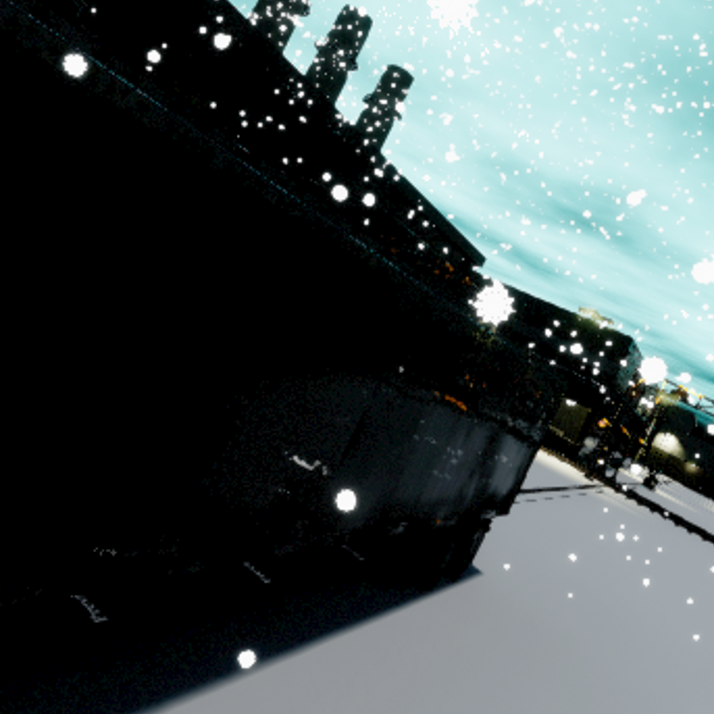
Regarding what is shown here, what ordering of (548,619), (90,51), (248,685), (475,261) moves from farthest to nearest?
1. (475,261)
2. (548,619)
3. (248,685)
4. (90,51)

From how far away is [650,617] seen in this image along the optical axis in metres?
16.2

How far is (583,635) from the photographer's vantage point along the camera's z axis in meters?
12.4

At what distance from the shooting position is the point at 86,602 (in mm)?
6562

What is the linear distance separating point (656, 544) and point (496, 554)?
59.9 ft

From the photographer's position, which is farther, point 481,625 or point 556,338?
point 556,338

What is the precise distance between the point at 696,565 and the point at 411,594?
79.0ft

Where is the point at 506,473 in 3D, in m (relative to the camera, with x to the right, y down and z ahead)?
(2.69, 2.00, 11.84)

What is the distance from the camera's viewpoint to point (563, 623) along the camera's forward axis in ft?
41.2

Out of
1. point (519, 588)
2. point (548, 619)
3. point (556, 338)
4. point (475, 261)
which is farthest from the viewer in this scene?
point (556, 338)

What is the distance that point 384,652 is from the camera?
8.29 m

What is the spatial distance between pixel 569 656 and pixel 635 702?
110 cm

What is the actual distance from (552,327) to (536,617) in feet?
152

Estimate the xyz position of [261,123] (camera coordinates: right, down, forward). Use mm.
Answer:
(-3498, -8774, 24407)

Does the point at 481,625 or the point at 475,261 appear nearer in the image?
the point at 481,625

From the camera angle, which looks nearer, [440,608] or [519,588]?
[440,608]

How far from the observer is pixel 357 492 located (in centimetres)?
709

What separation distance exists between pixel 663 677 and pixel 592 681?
9.07 feet

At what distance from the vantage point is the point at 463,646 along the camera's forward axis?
31.2 ft

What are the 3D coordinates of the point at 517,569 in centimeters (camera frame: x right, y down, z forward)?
(351, 447, 1467)

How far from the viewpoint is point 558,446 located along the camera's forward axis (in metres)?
49.7

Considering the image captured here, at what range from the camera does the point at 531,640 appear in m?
11.0

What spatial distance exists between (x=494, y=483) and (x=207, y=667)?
6209 mm
